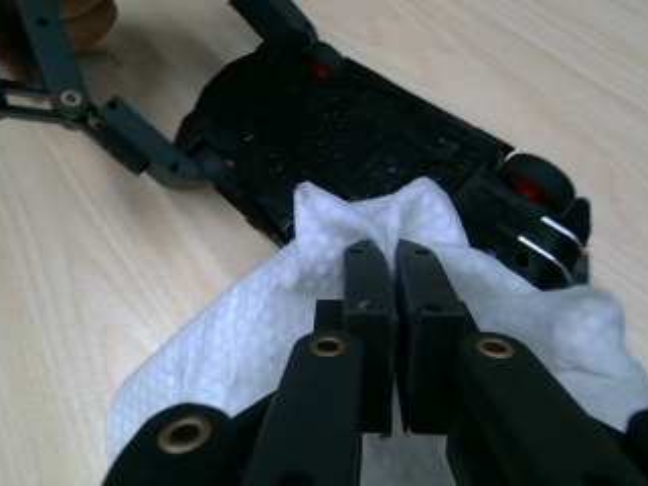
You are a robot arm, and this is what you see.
**What is the depth value of the bunched white wipe near (248,335)? Reply in plain English.**
The camera sees the bunched white wipe near (248,335) at a depth of 9.6 centimetres.

**Can you tell how far pixel (426,341) is from the camera? Reply in plain English.**
The image puts pixel (426,341) at a depth of 6.9 centimetres.

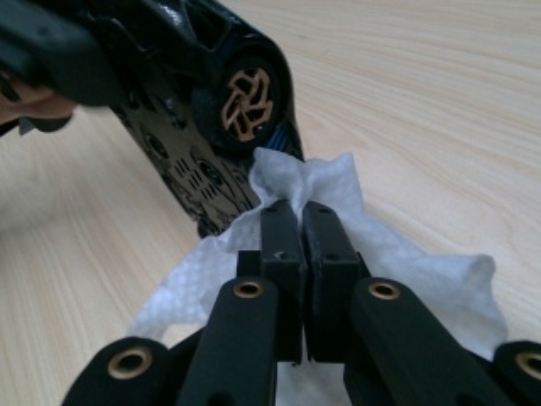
**What is the depth value of the car near (239,93)? Reply in plain English.**
The camera sees the car near (239,93) at a depth of 10.2 centimetres.

**Can you tell how far the crumpled white wipe near (423,279) is from the camera? Reply in plain English.**
The image puts the crumpled white wipe near (423,279) at a depth of 9.5 centimetres.

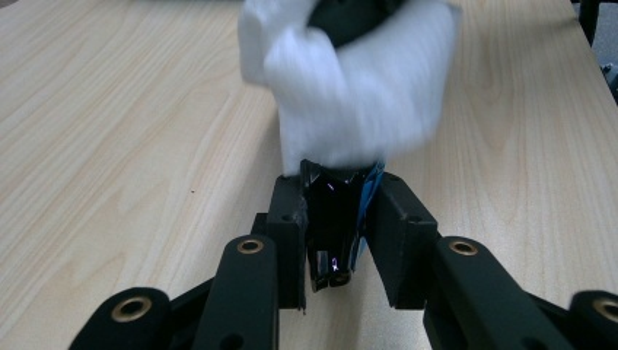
**What is the depth value of pixel (150,85)? Reply in plain English.**
The camera sees pixel (150,85) at a depth of 21.5 centimetres.

**Can you tell how far the wipe near (350,88) is from the camera? Reply in plain English.**
The image puts the wipe near (350,88) at a depth of 8.1 centimetres.

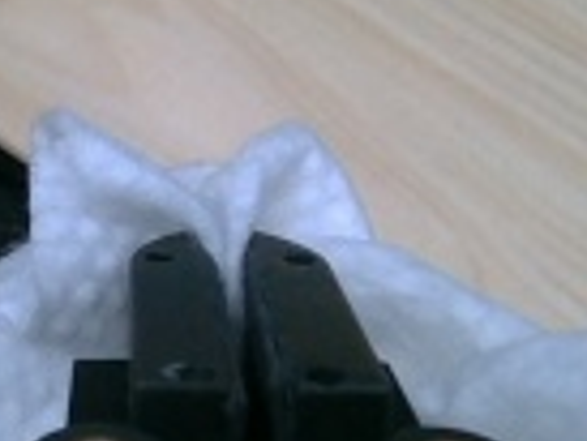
**What is the depth value of pixel (190,280)? Reply in plain English.**
The camera sees pixel (190,280) at a depth of 8.5 centimetres.

**Can you tell how far pixel (542,27) is from the camera? Reply in plain English.**
The image puts pixel (542,27) at a depth of 22.1 centimetres.

